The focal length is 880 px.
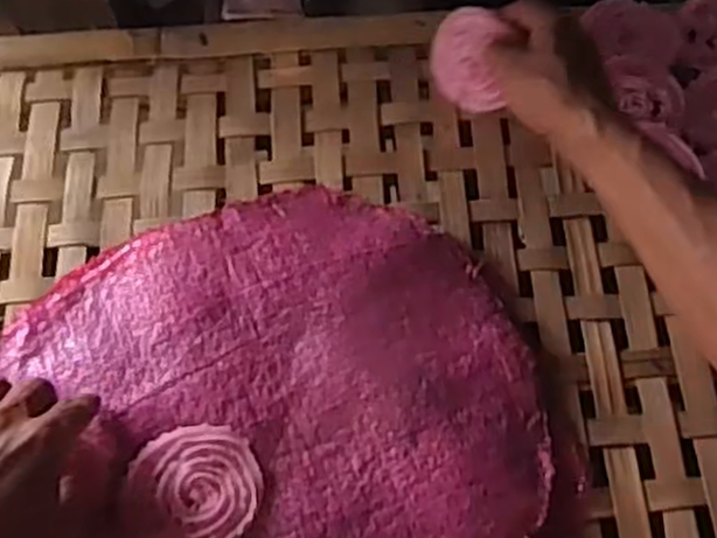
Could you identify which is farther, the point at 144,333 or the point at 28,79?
the point at 28,79

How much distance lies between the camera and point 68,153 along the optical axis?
65.2 centimetres

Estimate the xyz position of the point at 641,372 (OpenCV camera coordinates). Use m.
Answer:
(0.183, 0.068, 0.557)

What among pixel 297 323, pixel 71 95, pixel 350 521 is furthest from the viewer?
pixel 71 95

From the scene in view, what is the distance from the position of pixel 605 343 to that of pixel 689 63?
0.235 meters

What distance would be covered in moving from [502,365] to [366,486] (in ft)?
0.367

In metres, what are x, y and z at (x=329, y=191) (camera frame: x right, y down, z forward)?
(-0.019, -0.054, 0.625)

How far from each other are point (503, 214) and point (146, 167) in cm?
25.5

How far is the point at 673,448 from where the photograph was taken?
20.96 inches

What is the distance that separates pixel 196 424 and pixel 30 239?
0.186 metres

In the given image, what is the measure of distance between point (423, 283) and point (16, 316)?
10.27 inches

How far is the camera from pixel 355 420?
54.1 centimetres

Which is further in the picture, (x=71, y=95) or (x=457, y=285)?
(x=71, y=95)

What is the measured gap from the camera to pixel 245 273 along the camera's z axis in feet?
1.909

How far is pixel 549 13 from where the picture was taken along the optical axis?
0.560 meters

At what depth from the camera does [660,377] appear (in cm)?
55.3

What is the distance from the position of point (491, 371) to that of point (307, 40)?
11.81 inches

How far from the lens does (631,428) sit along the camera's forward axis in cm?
54.1

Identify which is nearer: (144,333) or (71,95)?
(144,333)

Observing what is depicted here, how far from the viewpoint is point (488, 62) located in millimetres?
602

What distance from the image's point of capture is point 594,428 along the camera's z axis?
0.543 m

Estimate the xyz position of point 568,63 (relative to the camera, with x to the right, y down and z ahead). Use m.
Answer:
(0.128, -0.125, 0.524)

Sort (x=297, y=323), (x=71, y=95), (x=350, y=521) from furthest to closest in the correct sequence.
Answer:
1. (x=71, y=95)
2. (x=297, y=323)
3. (x=350, y=521)
